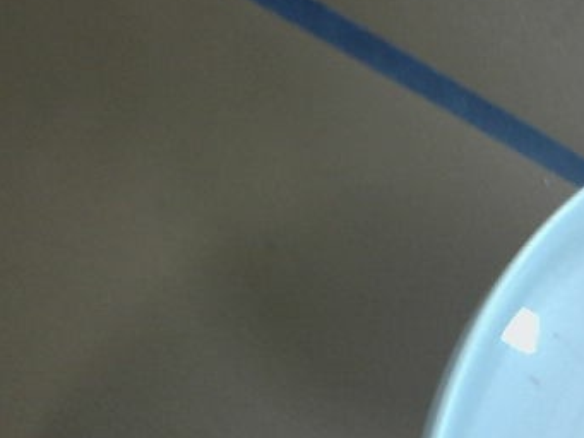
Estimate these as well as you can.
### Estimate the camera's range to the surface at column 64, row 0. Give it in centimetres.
22.0

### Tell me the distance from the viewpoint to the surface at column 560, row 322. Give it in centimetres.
17.9

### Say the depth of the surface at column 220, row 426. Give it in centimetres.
24.5

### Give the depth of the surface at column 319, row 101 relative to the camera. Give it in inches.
9.4

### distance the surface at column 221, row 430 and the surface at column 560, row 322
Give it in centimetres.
11.2

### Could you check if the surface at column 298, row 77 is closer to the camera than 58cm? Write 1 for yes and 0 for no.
1

